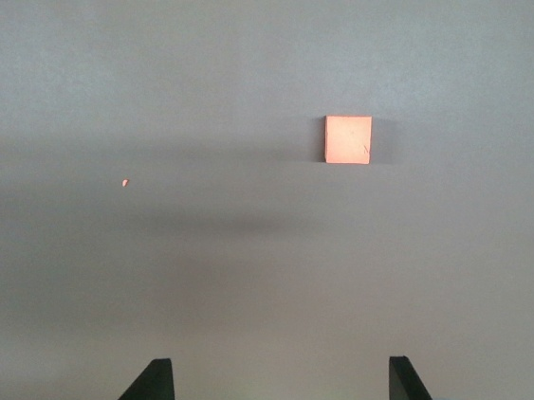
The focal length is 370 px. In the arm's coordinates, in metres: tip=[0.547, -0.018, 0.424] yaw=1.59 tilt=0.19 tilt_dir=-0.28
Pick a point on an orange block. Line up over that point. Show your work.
Orange block: pixel (348, 132)
Where the gripper would land: (311, 187)
Offset right in the image ≈ 0.052 m
Offset up in the image ≈ 0.084 m
Image right, in the arm's axes = (cos(yaw), sin(yaw)) = (cos(1.59), sin(1.59)) = (-0.019, 1.000)
Image up, in the arm's axes = (-sin(yaw), cos(yaw)) = (-1.000, -0.019)
Move = offset right × image right + offset up × image up = 0.052 × (-0.019, 1.000) + 0.084 × (-1.000, -0.019) = (-0.085, 0.050) m
Target = tip + move = (0.547, -0.018) + (-0.085, 0.050) = (0.462, 0.032) m
Length of the move = √((-0.085)² + 0.050²) = 0.099 m
Lined up already (within 0.02 m)? 0.099 ≥ 0.02, so no
